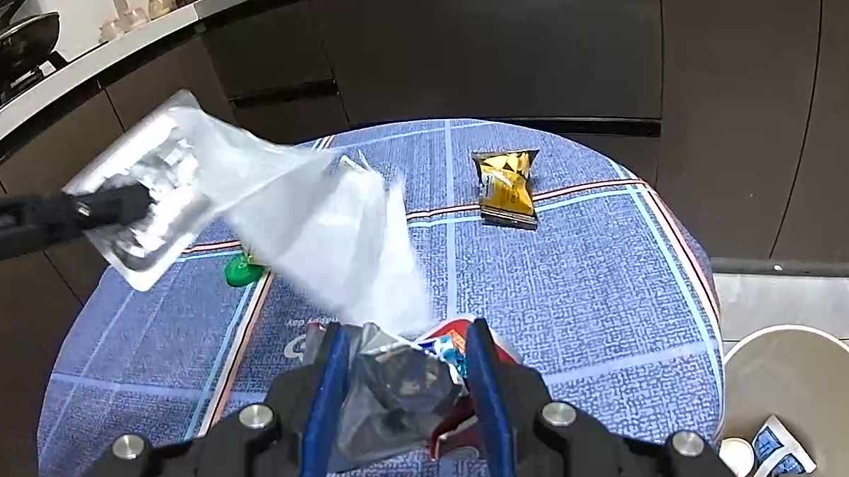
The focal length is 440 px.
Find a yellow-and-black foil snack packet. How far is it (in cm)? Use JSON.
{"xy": [504, 171], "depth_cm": 32.4}
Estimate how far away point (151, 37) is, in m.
0.819
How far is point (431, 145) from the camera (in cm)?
45.9
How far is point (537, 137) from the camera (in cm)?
42.5
